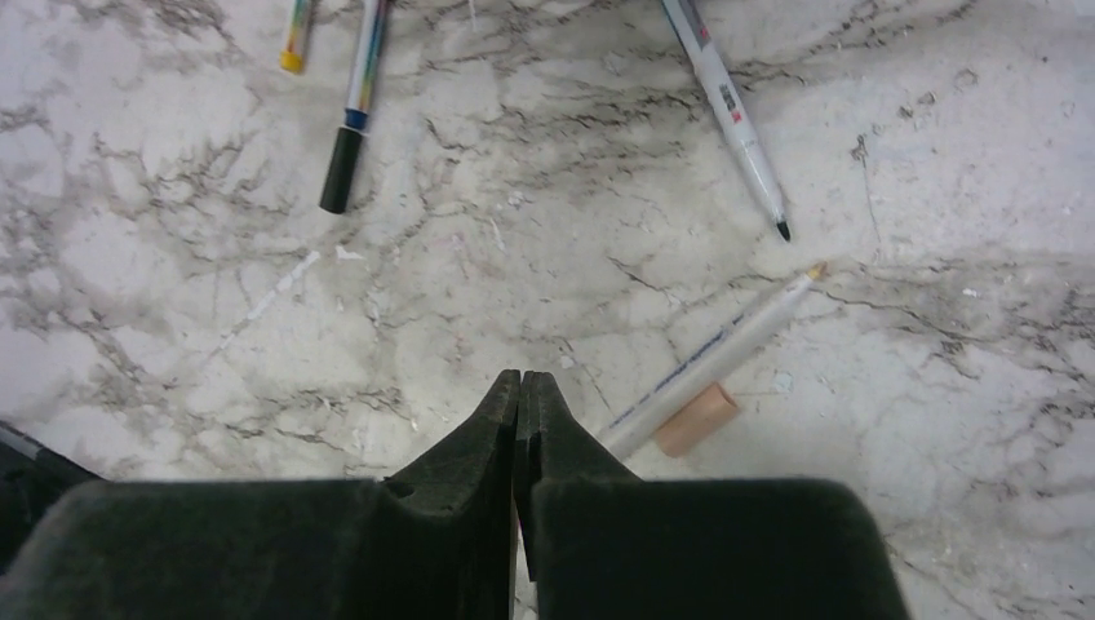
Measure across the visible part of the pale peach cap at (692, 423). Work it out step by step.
Real size ≈ 3.3 cm
Edge pixels: (660, 448), (729, 396)
Apparent size = √((729 - 660)² + (448 - 396)²) = 86 px
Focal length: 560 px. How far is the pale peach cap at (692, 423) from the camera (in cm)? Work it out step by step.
Depth = focal length · real size / apparent size = 560 · 3.3 / 86 = 21.5 cm
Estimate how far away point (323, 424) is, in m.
0.284
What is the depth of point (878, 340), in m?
0.186
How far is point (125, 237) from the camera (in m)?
0.358
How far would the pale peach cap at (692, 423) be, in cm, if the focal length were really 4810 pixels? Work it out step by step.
Depth = focal length · real size / apparent size = 4810 · 3.3 / 86 = 184.6 cm
